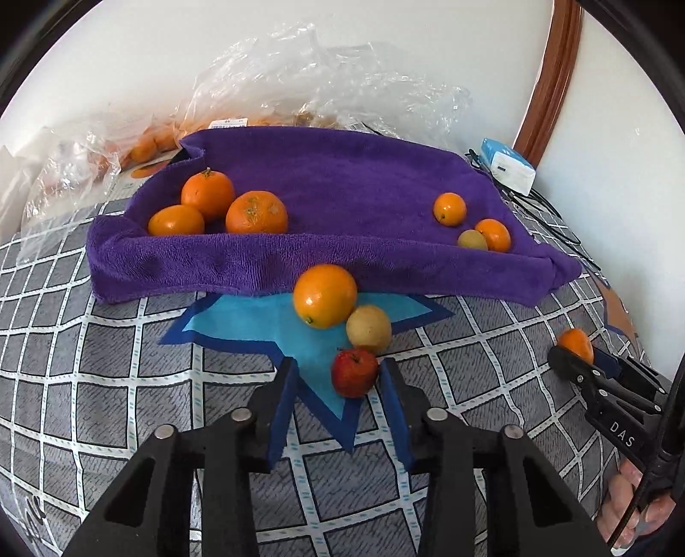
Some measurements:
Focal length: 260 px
<question>Which side of the large orange seen at [324, 294], left or right from the camera's view, is nearer to the oval orange fruit seen at [177, 219] for a hand to reach in? Answer in JSON.</question>
<answer>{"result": "left"}</answer>
<question>If you rotated the image a half turn, which side of the large orange seen at [324, 294] would the oval orange fruit seen at [177, 219] be on, right or left? Answer in JSON.</question>
<answer>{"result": "right"}</answer>
